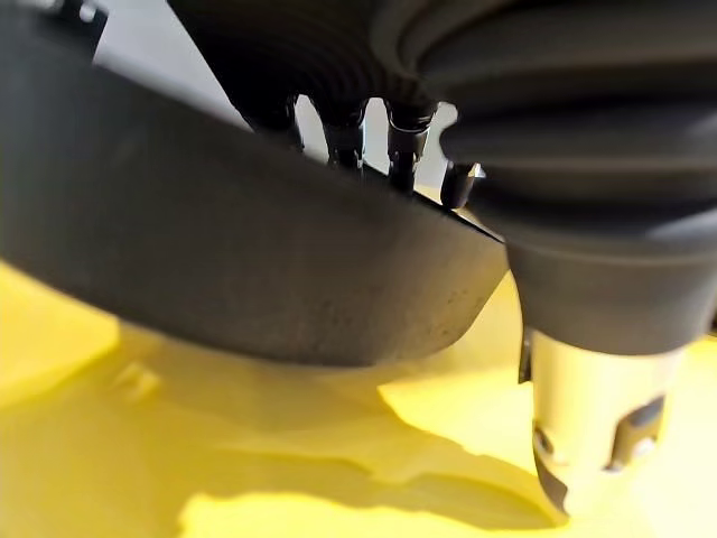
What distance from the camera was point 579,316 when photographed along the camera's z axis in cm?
6.1

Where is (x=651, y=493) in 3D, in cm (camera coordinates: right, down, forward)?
(11.3, 8.1, 13.8)

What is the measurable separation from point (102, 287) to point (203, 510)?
78 mm

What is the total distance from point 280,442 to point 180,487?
3.3 cm

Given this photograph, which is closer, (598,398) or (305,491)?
(598,398)

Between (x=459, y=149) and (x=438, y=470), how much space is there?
0.378 ft

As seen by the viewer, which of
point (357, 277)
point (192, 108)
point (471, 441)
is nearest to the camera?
point (192, 108)

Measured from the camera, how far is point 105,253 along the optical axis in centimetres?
6.1

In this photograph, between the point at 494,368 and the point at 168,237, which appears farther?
the point at 494,368

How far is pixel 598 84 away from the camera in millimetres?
44

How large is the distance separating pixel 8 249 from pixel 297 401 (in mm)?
101

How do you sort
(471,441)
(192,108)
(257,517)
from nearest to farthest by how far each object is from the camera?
(192,108)
(257,517)
(471,441)

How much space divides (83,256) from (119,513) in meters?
0.081

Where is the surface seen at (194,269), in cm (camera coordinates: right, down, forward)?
(-3.1, -0.4, 6.4)

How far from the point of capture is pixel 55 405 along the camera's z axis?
0.118 meters

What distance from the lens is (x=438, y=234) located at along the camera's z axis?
0.088m

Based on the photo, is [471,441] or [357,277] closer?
[357,277]

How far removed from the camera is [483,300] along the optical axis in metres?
0.135

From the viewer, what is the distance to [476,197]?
0.065 metres

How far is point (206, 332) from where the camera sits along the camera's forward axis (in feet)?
0.227

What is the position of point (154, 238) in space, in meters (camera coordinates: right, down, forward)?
(-0.036, -0.009, 0.061)

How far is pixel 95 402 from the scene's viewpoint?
4.84 inches

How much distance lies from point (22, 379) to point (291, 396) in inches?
3.66
